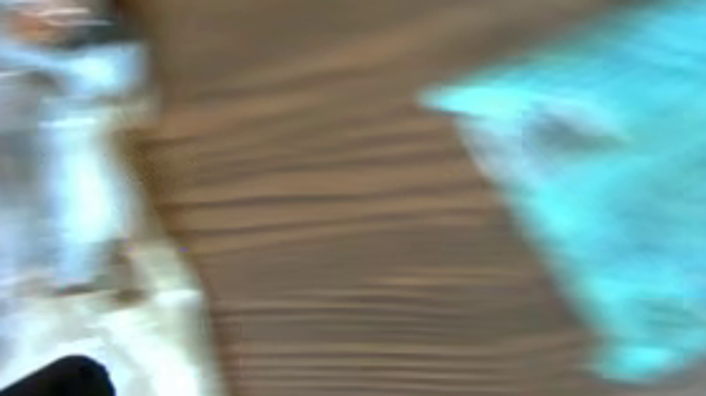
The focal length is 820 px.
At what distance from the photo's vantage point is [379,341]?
256 millimetres

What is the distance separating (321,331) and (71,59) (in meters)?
0.111

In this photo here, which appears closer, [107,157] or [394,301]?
[394,301]

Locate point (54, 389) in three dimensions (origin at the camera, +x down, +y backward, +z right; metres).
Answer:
(0.019, -0.094, -0.030)

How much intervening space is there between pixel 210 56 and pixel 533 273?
0.113 m

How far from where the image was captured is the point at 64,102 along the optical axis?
26.8 centimetres

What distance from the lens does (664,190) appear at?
7.10 inches

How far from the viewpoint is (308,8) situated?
0.221 metres

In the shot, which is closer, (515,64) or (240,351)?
(515,64)

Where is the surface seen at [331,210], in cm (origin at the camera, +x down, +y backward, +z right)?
(0.3, -24.6, -0.5)

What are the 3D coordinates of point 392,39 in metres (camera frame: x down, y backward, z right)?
(-0.041, -0.209, 0.010)

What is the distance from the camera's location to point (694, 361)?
0.644 ft

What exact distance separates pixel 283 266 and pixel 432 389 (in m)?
0.060

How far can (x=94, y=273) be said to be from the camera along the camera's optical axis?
11.30 inches

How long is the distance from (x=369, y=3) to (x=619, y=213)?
0.082 m

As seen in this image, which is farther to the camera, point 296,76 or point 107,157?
point 107,157

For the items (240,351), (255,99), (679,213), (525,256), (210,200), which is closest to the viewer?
(679,213)

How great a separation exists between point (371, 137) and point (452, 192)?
0.027m

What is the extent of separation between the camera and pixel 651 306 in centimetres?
19.6

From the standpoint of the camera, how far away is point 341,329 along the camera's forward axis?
263mm

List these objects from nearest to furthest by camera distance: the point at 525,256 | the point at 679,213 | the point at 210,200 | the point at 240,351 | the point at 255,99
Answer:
the point at 679,213 → the point at 525,256 → the point at 255,99 → the point at 210,200 → the point at 240,351

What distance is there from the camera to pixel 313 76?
229mm
